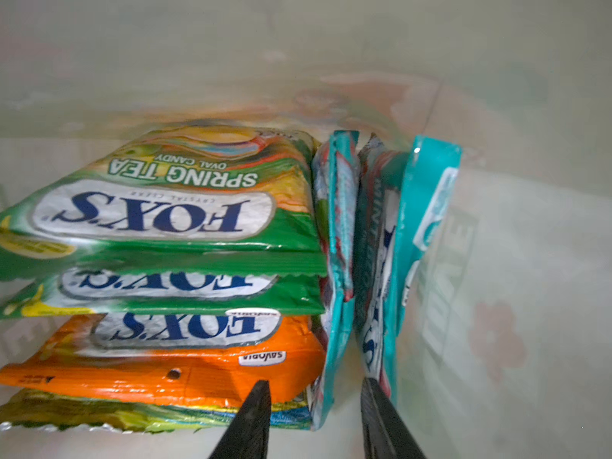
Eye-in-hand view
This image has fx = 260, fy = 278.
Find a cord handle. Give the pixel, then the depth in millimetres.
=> No cord handle in view.
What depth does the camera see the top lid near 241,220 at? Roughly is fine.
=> Not visible.
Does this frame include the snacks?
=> Yes.
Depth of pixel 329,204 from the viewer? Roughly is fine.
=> 101 mm.
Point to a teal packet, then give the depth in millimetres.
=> 333,337, 104 mm
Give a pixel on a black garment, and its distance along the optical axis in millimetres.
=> Not in frame.
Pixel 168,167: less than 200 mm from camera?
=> Yes.
